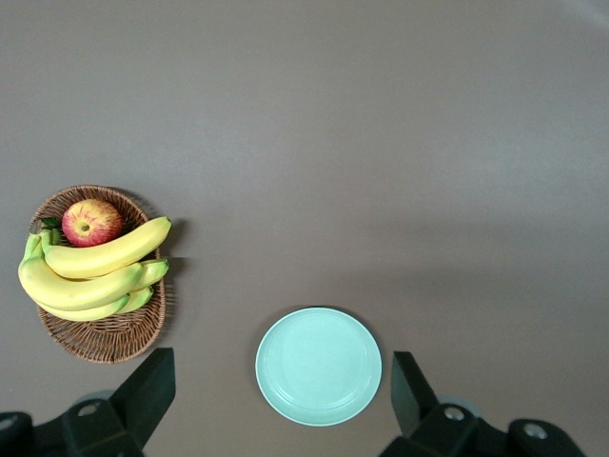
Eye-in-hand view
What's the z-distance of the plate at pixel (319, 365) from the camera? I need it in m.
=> 0.602 m
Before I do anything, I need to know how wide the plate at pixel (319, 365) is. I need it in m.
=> 0.201 m
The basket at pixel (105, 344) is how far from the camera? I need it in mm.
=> 595 mm
